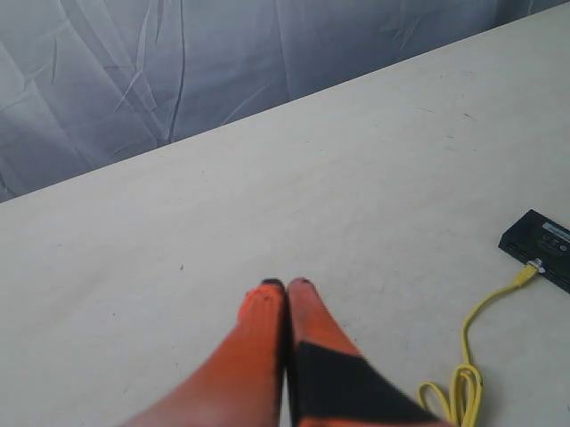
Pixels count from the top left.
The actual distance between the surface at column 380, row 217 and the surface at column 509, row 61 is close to 42.7 cm.
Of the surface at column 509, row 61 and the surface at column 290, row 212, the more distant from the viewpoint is the surface at column 509, row 61.
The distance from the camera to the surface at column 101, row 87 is 72.3 cm.
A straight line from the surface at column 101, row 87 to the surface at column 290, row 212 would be 40.0 cm long.
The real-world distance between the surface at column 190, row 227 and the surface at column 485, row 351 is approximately 35.5 cm.
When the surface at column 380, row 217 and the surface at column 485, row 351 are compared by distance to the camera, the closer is the surface at column 485, row 351.
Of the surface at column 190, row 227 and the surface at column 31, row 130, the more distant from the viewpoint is the surface at column 31, row 130.
